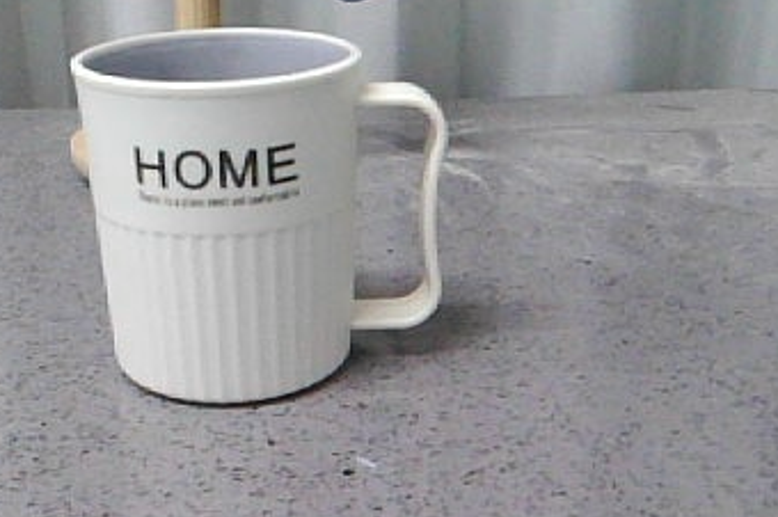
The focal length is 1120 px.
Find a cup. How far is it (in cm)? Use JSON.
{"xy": [225, 126], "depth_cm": 28.7}
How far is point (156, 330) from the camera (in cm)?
32.4
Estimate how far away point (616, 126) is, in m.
0.616
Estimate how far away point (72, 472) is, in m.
0.300
